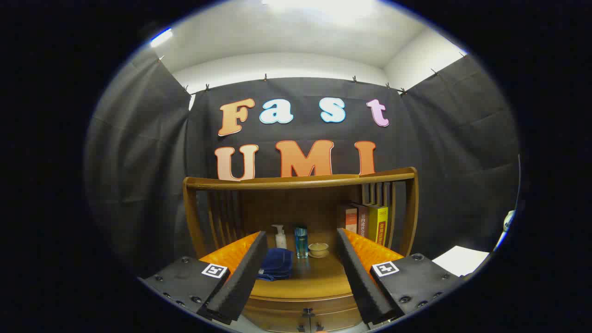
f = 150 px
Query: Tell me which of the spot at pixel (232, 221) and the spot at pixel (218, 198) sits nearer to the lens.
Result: It looks like the spot at pixel (218, 198) is nearer.
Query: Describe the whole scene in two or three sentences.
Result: A wide fisheye view shows a gripper with two dark fingers reaching toward a wooden shelf cabinet. Inside are a dark blue item, a white pump bottle, a blue-green bottle, a small pale bowl and some books or boxes standing upright. Dark curtains hang behind it, with large colourful letters spelling "Fast UMI".
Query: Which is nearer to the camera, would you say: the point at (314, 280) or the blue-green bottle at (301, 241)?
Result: The nearer one is the point at (314, 280).
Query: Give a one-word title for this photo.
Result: Shelf
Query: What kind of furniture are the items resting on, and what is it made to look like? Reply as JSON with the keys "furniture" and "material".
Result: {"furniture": "shelf cabinet", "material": "wood"}
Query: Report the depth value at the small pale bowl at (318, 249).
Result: Roughly 56.4 centimetres.
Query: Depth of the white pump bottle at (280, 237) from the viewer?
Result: 57.5 centimetres.
